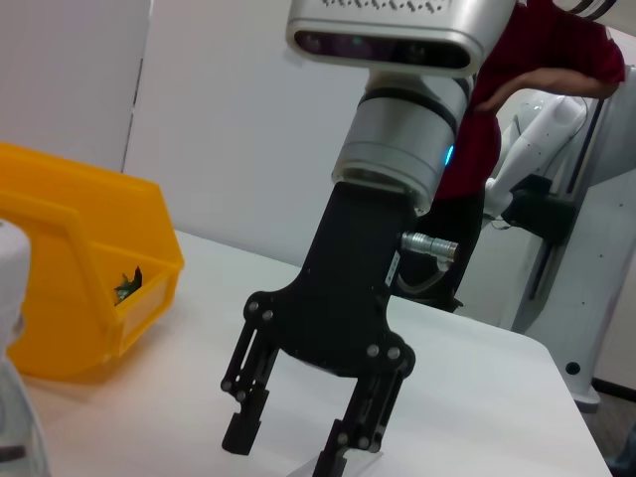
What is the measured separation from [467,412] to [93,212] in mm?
347

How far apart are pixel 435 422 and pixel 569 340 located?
165.7cm

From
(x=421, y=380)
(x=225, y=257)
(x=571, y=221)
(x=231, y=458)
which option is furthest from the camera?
(x=571, y=221)

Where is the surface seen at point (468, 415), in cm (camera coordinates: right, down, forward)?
(12.9, 14.4, 50.3)

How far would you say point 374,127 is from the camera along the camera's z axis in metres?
0.31

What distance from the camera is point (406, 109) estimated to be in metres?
0.31

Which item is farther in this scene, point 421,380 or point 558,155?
point 558,155

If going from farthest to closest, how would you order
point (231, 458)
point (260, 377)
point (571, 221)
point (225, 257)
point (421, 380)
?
point (571, 221)
point (225, 257)
point (421, 380)
point (231, 458)
point (260, 377)

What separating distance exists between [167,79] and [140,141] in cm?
9.2

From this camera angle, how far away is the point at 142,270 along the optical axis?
49.0cm

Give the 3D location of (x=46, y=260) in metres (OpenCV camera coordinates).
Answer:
(-0.160, 0.012, 0.368)

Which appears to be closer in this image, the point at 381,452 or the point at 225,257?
the point at 381,452

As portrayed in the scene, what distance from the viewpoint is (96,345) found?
38.4 cm

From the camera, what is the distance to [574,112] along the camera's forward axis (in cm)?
171.7

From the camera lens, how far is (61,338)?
384 millimetres

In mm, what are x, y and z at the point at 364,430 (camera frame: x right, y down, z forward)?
(24, 88, 281)

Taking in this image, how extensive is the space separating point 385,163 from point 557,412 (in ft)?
1.21

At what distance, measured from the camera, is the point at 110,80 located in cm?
78.2

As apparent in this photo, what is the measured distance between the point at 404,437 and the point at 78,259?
258 millimetres

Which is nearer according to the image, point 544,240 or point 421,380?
point 421,380

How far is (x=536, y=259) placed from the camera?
1962mm

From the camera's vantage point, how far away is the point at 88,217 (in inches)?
19.30

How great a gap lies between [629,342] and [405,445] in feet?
8.89
